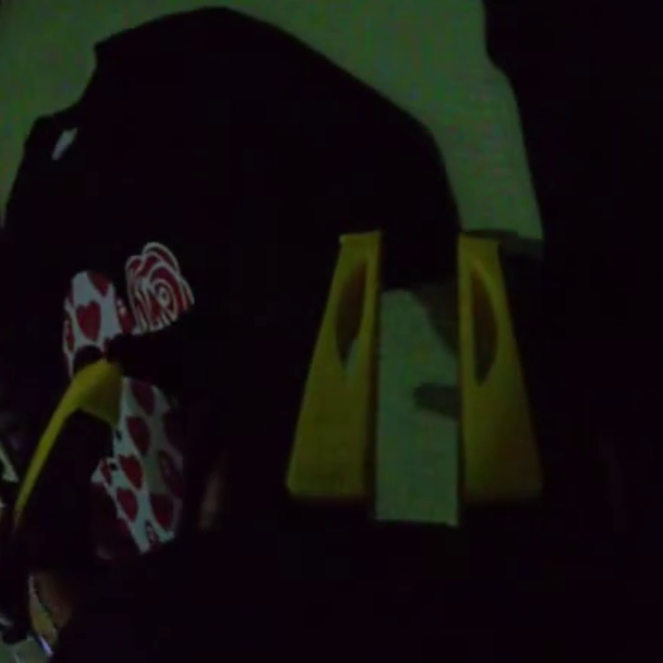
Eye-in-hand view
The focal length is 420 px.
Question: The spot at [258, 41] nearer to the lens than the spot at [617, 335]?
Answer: No

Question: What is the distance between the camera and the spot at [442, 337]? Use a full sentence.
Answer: The photo places the spot at [442, 337] at a depth of 226 mm.

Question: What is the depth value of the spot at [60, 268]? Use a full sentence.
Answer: The depth of the spot at [60, 268] is 470 mm.

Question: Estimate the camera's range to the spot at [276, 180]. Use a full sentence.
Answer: Along the camera's viewing axis, the spot at [276, 180] is 265 mm out.

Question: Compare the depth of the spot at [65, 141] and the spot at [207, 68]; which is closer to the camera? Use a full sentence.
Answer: From the camera's viewpoint, the closer of the spot at [65, 141] and the spot at [207, 68] is the spot at [207, 68].

